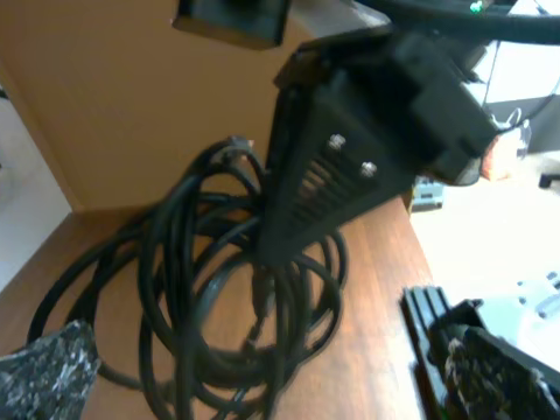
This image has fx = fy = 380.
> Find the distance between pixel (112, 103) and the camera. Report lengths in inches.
31.7 in
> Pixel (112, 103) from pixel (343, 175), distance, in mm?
773 mm
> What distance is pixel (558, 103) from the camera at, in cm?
228.0 cm
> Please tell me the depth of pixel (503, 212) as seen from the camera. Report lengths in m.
2.045 m
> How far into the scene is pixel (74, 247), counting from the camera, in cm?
83.3 cm
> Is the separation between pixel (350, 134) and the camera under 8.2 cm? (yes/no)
no
